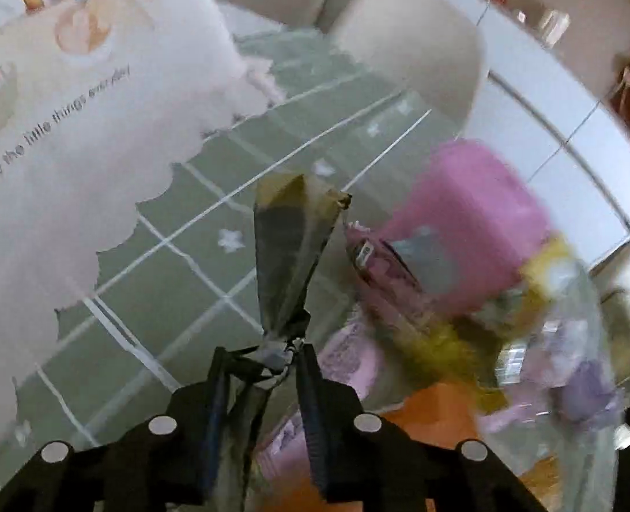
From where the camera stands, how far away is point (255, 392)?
0.110 m

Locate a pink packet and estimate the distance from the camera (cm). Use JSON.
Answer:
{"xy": [472, 218], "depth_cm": 15.5}

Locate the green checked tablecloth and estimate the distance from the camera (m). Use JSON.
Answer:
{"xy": [172, 252], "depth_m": 0.178}

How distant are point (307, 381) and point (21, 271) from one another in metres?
0.137

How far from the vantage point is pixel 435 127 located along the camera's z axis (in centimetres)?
39.6

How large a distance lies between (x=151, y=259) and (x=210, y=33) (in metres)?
0.180

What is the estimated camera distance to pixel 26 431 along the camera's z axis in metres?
0.097

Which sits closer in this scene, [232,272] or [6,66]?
[6,66]

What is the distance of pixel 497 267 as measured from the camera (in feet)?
0.514

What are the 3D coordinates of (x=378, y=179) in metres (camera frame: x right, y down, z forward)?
(0.053, -0.062, 0.284)

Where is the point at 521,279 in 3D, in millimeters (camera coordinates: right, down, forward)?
(99, 10, 147)

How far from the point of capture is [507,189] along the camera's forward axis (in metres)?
0.169

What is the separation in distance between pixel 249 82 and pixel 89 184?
0.178 m

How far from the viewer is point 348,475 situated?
0.065 meters

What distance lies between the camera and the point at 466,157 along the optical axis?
6.66 inches

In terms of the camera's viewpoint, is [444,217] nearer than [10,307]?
No

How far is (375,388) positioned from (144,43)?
0.244 m

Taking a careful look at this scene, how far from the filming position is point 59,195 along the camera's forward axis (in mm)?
139

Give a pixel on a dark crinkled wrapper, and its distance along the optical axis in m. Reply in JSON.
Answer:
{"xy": [287, 247], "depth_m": 0.112}

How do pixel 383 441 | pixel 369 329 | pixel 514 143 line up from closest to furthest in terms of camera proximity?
pixel 383 441
pixel 369 329
pixel 514 143
